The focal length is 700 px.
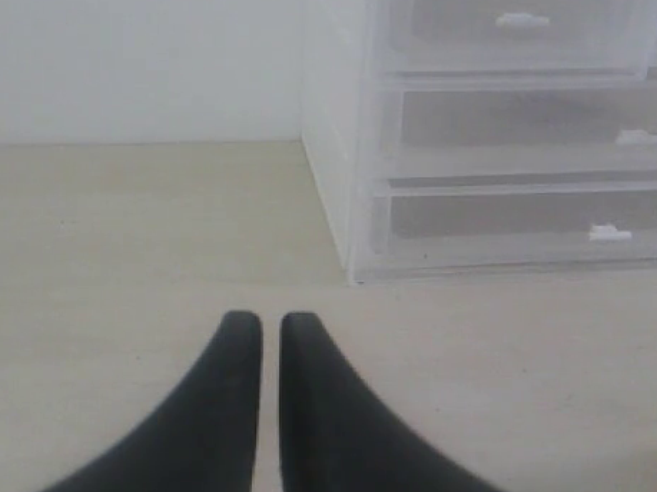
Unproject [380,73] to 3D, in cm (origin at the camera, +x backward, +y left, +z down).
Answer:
(-42.1, -3.1, -10.4)

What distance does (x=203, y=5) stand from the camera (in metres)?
0.60

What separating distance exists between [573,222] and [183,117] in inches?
14.01

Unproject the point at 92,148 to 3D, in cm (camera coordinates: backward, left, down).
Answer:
(-65.3, 22.4, -9.3)

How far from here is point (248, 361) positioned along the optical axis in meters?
0.10

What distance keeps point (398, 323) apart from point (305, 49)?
0.29 metres

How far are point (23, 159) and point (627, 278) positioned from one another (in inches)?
19.95

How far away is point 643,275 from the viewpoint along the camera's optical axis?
20.43 inches

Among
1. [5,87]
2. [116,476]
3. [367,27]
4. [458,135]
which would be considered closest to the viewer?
[116,476]

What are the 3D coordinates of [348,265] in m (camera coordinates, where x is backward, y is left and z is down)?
(-0.494, -0.014, 0.013)

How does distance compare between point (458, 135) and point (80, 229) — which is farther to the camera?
point (80, 229)

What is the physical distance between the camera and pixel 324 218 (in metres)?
0.56

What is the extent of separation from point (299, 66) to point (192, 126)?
4.61 inches

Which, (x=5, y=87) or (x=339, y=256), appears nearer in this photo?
(x=339, y=256)

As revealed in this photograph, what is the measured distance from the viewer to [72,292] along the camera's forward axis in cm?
46.1

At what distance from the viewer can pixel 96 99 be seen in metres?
0.63

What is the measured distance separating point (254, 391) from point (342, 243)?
411mm

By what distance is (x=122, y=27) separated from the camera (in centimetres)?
59.8

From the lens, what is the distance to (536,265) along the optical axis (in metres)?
0.52

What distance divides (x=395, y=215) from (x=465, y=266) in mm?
68

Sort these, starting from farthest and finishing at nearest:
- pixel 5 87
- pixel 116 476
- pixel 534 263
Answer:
pixel 5 87
pixel 534 263
pixel 116 476

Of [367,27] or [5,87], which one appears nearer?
[367,27]

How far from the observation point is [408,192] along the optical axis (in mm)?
466
